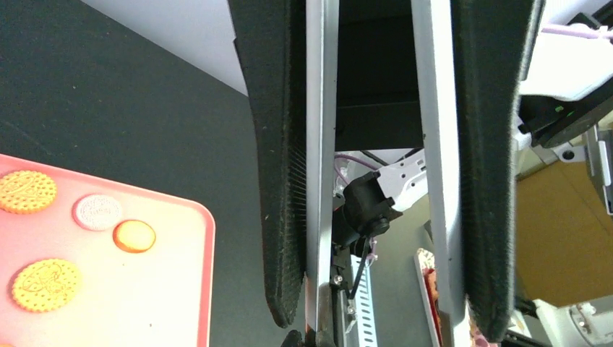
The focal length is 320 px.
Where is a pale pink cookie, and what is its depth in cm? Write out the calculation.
Location: (97, 211)
Edge pixels: (98, 194), (98, 230)
Apparent size = 230 - 194 = 36 px
Real size ~ 4.2 cm
Distance = focal length * real size / apparent size = 320 * 4.2 / 36 = 37.3 cm
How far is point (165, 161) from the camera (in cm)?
44.3
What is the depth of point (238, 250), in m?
0.435
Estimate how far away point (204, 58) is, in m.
0.648
